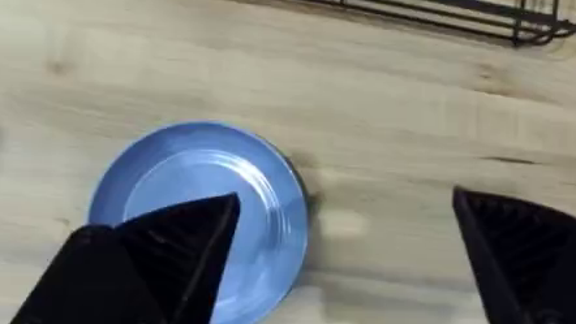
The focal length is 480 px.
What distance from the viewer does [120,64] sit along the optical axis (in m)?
0.43

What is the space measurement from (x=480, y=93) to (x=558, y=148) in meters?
0.09

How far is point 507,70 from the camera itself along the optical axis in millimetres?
420

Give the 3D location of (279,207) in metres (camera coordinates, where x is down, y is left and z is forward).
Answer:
(0.039, 0.007, 0.409)

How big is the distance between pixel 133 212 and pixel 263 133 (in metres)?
0.13

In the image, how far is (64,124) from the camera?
429 mm

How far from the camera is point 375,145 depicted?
419mm

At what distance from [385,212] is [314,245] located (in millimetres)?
68

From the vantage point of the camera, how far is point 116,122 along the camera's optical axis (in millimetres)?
428

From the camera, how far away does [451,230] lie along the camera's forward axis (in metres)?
0.41

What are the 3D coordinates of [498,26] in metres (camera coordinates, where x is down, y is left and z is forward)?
(-0.126, -0.195, 0.423)

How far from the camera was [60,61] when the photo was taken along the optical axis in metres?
0.43

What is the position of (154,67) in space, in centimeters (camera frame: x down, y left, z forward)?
(-8.3, 11.5, 43.1)

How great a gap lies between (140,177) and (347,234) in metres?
0.18

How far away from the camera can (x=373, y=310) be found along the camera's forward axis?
1.338ft

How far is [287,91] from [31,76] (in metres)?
0.22

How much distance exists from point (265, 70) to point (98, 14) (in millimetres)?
153

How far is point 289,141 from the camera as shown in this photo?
0.42m
